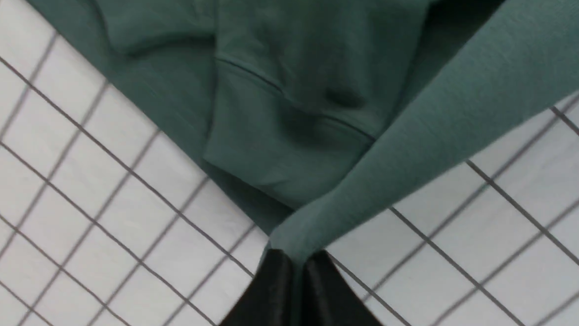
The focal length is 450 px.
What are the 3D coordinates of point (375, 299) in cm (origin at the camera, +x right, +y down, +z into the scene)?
(5.3, 8.4, 27.3)

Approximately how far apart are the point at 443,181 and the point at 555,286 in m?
0.088

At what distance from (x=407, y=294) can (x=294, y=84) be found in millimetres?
141

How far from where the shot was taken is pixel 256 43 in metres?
0.245

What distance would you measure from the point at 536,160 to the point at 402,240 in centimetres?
8.3

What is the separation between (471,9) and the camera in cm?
22.5

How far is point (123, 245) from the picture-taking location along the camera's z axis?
0.963 feet

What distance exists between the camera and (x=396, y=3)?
0.223 metres

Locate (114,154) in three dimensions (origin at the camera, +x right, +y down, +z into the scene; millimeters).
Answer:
(-109, -6, 278)

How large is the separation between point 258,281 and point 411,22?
0.573 feet

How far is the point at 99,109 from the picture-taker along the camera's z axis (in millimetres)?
272

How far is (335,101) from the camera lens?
9.59 inches

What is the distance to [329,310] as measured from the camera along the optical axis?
0.276ft

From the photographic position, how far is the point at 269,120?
255 mm

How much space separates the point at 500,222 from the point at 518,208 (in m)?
0.012

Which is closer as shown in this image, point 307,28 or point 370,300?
point 307,28

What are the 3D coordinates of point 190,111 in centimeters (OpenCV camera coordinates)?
(-5.8, -3.0, 26.2)

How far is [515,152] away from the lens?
239 mm

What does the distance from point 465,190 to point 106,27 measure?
0.728 feet

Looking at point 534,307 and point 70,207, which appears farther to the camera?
point 70,207

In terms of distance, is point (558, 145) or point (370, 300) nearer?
point (558, 145)
